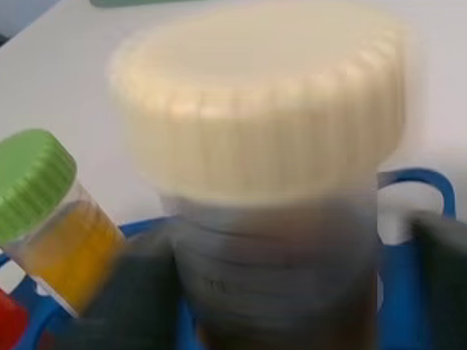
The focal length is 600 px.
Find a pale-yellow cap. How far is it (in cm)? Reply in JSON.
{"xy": [254, 104], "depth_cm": 6.1}
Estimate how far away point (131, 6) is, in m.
0.608
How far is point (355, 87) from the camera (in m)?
0.062
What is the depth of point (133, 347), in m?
0.067
